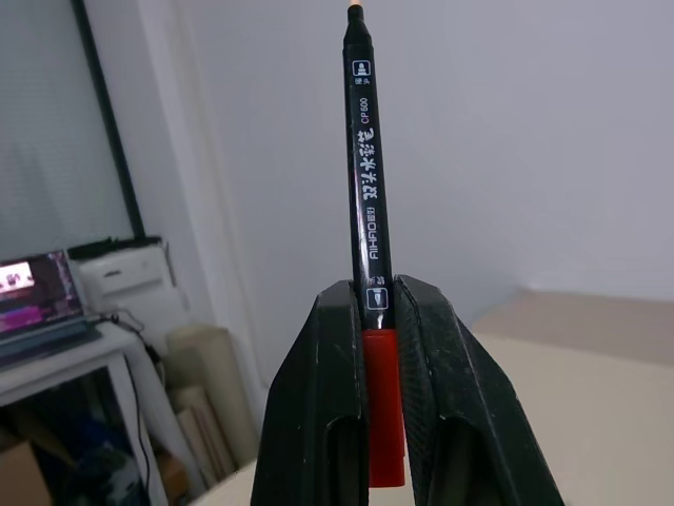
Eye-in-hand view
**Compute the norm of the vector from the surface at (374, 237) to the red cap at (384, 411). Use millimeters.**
39mm.

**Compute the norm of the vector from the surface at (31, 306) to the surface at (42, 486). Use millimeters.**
419mm.

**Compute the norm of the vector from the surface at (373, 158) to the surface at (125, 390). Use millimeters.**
1029mm.

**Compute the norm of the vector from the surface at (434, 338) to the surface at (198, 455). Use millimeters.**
1322mm.

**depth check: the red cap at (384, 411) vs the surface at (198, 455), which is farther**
The surface at (198, 455).

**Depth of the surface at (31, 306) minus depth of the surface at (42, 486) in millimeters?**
148mm.

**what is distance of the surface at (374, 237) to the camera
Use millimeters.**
99mm.

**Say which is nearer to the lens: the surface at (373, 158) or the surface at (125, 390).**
The surface at (373, 158).

